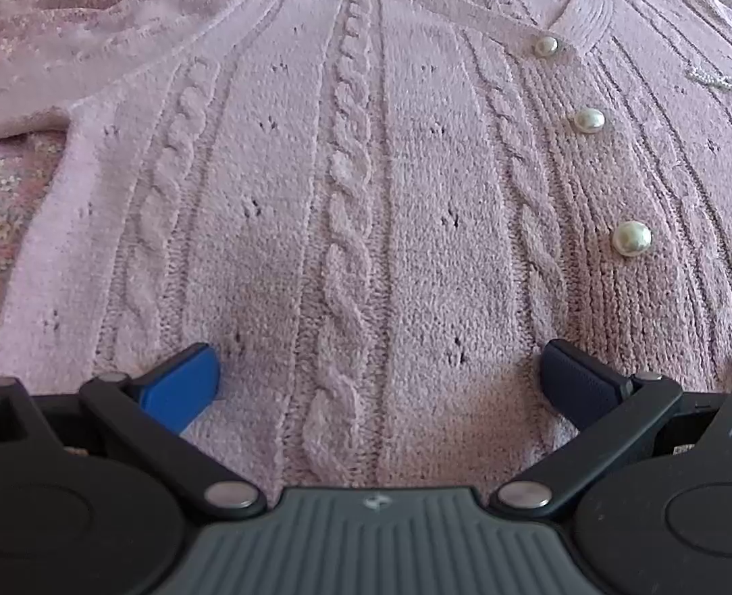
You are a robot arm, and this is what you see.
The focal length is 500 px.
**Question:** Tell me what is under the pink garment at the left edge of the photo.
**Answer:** a multicoloured, speckled surface

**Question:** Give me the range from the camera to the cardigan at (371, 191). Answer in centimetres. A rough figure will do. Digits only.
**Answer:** 18

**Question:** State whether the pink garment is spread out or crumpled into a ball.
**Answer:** The pink garment is spread out.

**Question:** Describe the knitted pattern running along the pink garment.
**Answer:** It has raised, twisted cable-knit columns with small holes in the plain panels between them.

